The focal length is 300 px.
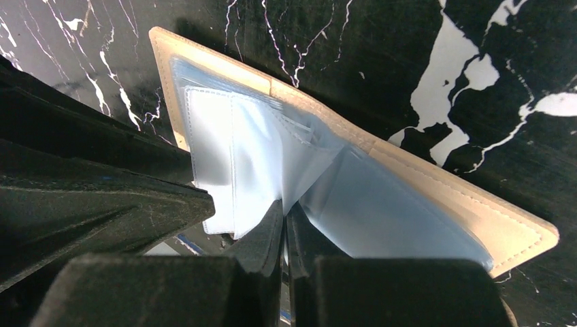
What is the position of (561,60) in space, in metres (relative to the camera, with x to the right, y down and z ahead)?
(0.059, -0.023, 0.063)

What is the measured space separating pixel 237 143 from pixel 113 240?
0.203 ft

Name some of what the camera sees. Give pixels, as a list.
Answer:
- clear bluish plastic sleeve (238, 150)

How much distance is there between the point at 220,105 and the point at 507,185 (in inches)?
4.12

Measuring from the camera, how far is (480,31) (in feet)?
0.221

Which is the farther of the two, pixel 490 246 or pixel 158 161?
pixel 158 161

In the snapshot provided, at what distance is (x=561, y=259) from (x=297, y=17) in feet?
0.365

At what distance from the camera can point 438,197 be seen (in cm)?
9.5

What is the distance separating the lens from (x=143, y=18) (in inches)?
5.10

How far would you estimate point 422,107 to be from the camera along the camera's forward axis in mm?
86

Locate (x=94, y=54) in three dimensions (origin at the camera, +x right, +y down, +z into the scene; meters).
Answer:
(-0.116, -0.067, 0.174)

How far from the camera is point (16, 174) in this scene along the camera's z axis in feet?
0.254

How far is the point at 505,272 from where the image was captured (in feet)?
0.348

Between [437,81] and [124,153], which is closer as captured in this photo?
[437,81]

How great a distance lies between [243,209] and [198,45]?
0.271 ft

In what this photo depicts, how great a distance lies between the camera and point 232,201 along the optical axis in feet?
0.512

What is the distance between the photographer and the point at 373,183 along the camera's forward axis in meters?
0.104

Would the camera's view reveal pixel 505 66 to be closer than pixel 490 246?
Yes
